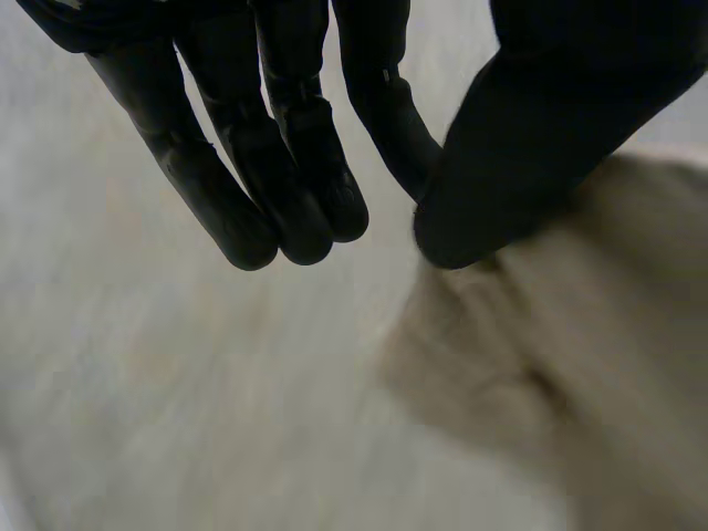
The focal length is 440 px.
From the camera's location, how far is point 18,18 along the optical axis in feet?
1.87

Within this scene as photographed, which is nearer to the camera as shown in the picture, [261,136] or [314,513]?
[261,136]

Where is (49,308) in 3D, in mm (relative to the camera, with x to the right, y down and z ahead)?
(-362, 46, 509)

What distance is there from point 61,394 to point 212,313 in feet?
0.62

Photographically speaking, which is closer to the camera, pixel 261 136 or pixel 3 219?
pixel 261 136

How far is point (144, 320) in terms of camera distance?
513 mm

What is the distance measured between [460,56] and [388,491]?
1.870 feet

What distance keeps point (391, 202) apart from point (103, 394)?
16.16 inches

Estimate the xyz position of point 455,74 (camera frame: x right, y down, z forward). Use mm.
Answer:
(138, -269, 597)

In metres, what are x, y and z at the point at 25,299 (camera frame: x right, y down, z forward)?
(-0.390, 0.036, 0.509)

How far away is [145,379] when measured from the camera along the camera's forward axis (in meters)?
0.50

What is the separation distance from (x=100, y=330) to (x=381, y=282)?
1.108 ft

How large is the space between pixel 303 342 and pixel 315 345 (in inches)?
0.59

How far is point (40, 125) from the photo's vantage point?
548 mm

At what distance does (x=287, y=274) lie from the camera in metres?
0.53

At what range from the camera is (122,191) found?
0.54m

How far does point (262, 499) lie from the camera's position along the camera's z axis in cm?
48.1

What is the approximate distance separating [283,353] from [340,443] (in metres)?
0.12

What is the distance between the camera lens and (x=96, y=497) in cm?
47.3

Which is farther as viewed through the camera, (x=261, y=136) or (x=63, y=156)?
(x=63, y=156)

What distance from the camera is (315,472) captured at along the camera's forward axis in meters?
0.49
